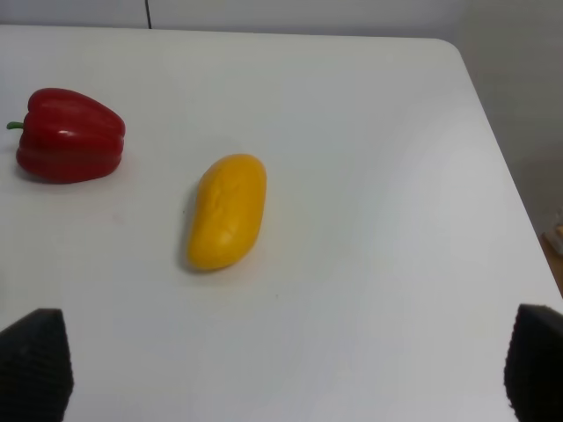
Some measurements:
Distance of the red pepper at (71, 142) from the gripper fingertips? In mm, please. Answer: The gap between the jaw tips and the red pepper at (71, 142) is about 383 mm.
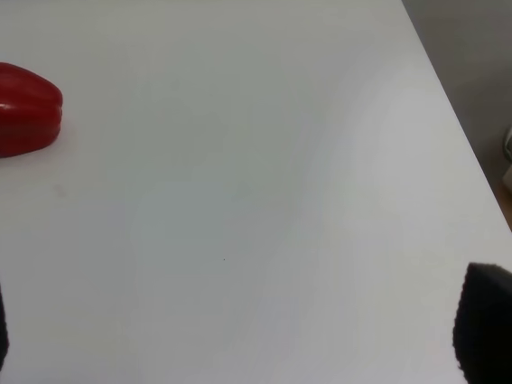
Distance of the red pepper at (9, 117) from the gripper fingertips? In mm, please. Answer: The gap between the jaw tips and the red pepper at (9, 117) is about 386 mm.
